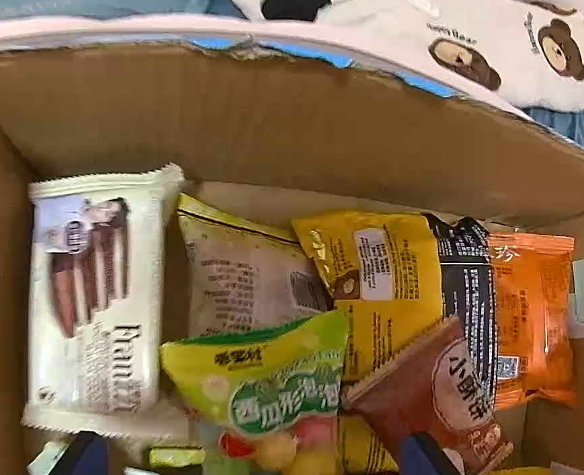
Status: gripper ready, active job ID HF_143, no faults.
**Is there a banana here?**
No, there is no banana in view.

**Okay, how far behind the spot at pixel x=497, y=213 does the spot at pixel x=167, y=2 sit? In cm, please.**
48.9 centimeters.

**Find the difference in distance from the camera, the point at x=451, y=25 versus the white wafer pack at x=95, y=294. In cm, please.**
70.9 centimeters.

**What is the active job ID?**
HF_143

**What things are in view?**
Several packaged snacks, a cardboard box, bear-print fabric

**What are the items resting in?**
They are inside an open cardboard box.

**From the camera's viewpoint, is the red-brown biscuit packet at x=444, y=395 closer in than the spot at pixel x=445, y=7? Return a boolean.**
True

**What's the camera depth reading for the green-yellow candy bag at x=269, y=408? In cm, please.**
15.3 centimeters.

